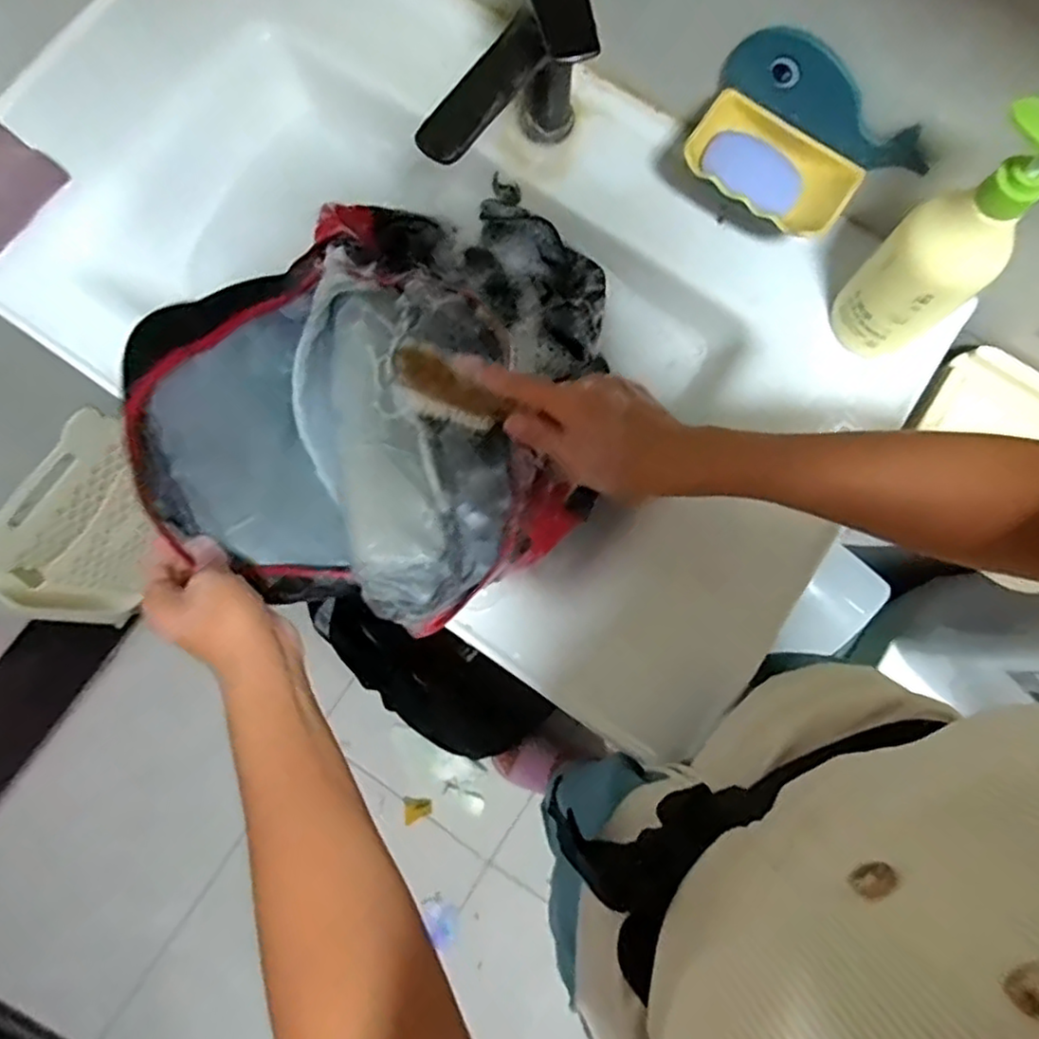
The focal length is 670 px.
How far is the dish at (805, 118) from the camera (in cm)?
49.1
